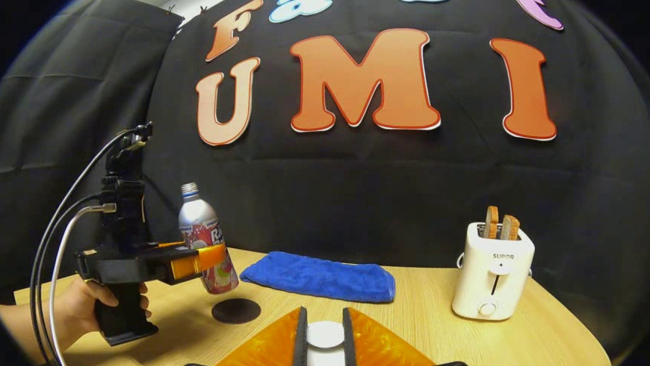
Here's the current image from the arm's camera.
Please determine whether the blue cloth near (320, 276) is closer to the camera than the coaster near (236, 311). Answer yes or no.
no
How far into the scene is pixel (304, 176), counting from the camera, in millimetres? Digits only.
629
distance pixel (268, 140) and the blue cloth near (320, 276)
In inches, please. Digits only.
17.0
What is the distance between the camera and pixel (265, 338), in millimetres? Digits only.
99
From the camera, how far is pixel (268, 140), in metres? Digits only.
0.661
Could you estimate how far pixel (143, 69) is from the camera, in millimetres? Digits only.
845
